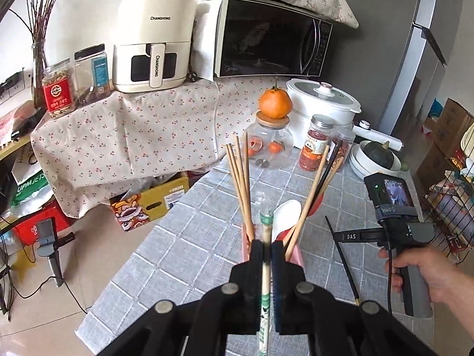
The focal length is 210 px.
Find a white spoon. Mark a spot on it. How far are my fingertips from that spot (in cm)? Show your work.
Where the fingertips would meet: pixel (266, 248), depth ≈ 13.1 cm
White spoon: pixel (286, 213), depth ≈ 27.8 cm
Ahead = object depth − fingertip depth = 27.8 − 13.1 = 14.7 cm
Right of the fingertips ≈ 2.6 cm
Down from the fingertips ≈ -0.8 cm
Straight-line distance = √(ahead² + right² + down²) = √(14.7² + 2.6² + (-0.8)²) = 14.9 cm
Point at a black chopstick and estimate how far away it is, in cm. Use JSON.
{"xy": [351, 281], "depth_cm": 34.4}
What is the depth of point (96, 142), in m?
0.427
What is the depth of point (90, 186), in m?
0.474
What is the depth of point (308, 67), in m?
0.690
